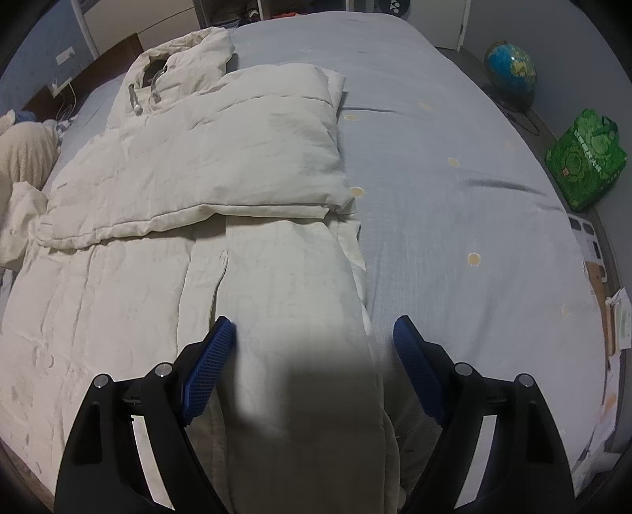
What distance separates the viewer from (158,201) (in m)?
0.157

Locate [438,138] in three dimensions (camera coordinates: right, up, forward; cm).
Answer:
(14.1, 13.5, 22.9)

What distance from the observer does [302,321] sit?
0.110 metres

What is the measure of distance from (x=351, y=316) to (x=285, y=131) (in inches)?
5.21

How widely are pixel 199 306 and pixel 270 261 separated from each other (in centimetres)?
5.0

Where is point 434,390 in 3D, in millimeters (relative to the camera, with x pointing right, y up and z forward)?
(41, -46, 68)

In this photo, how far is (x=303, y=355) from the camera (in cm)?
10.2

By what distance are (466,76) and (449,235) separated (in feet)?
1.447

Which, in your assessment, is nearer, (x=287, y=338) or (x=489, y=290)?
(x=287, y=338)

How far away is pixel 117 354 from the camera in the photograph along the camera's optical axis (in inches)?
4.48

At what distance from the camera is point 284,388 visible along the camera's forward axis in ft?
0.312

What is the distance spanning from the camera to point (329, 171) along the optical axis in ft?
0.535

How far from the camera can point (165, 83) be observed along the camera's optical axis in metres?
0.249

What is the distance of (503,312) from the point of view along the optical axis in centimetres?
14.5

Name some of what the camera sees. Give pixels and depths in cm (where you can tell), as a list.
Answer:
- globe (510, 67)
- bed (454, 198): 19.2 cm
- cream puffer coat (221, 166): 14.8 cm

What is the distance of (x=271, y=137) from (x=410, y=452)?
0.233 meters

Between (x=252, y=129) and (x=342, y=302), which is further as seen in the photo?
(x=252, y=129)
